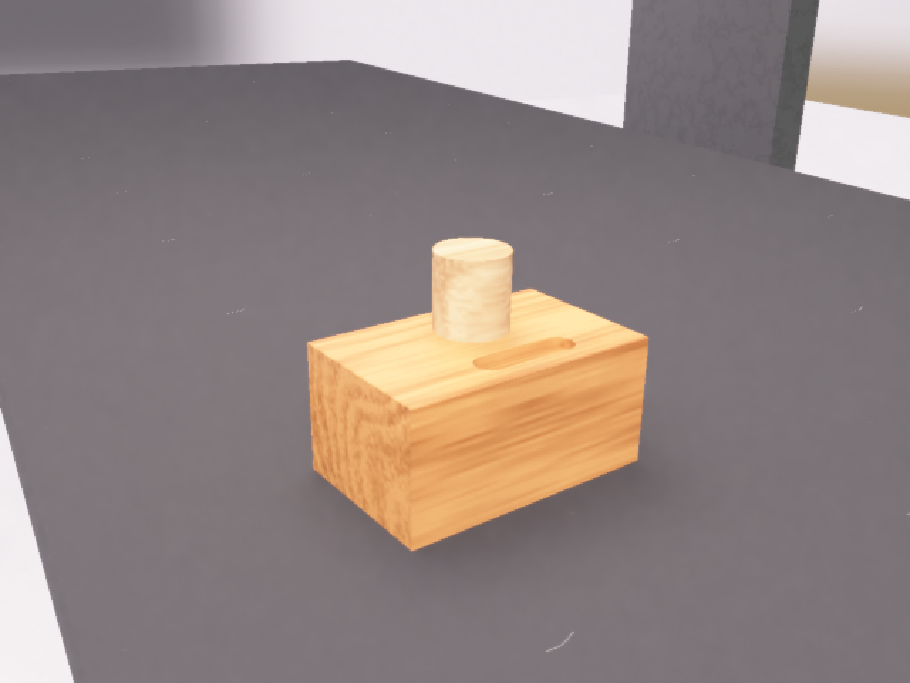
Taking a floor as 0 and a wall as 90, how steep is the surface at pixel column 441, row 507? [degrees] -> around 90 deg
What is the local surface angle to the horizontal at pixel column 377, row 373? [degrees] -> around 0 deg
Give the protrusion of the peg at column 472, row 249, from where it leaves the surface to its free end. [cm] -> around 3.4 centimetres
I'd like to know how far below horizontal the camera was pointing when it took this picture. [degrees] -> around 22 deg
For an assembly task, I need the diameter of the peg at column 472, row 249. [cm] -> around 3.2 centimetres
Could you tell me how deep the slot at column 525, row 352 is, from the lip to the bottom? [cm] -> around 0.5 centimetres
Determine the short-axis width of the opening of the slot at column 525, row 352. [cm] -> around 1.4 centimetres
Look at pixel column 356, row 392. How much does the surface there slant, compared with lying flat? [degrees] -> around 90 deg
